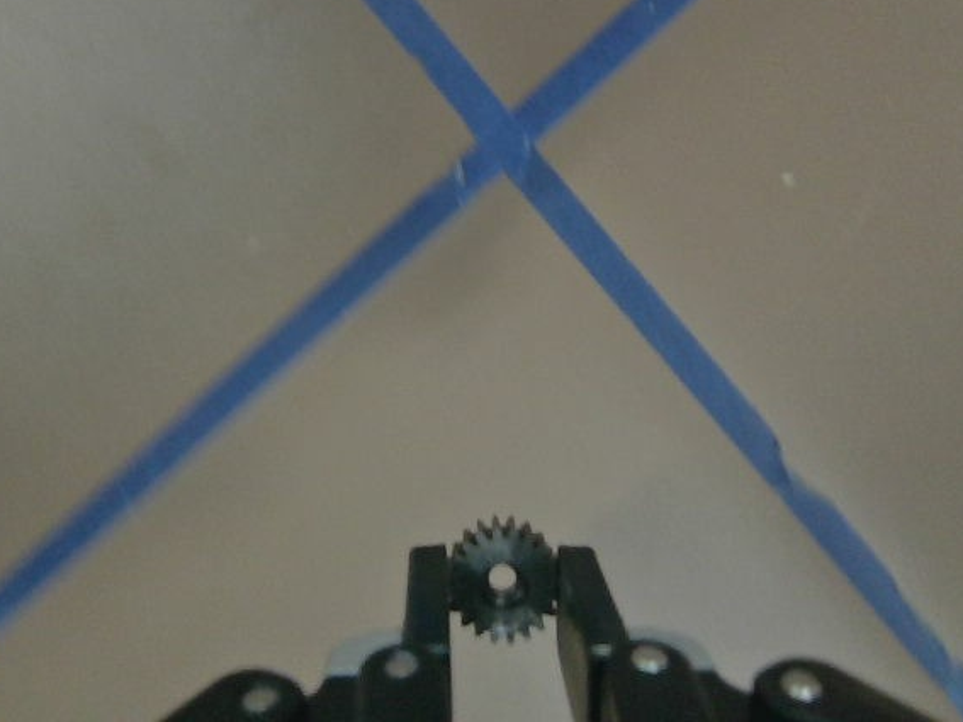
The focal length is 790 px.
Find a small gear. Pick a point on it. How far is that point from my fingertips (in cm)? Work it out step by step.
Where the fingertips would meet: at (501, 598), depth ≈ 16.0 cm
Small gear: at (501, 561), depth ≈ 14.7 cm
Forward = object depth - fingertip depth = 14.7 - 16.0 = -1.3 cm
Right of the fingertips ≈ -0.1 cm
Down from the fingertips ≈ -1.2 cm
Total distance = √(forward² + right² + down²) = √((-1.3)² + (-0.1)² + (-1.2)²) = 1.8 cm
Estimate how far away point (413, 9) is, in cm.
19.9
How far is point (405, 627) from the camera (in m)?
0.122
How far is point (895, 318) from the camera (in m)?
0.207
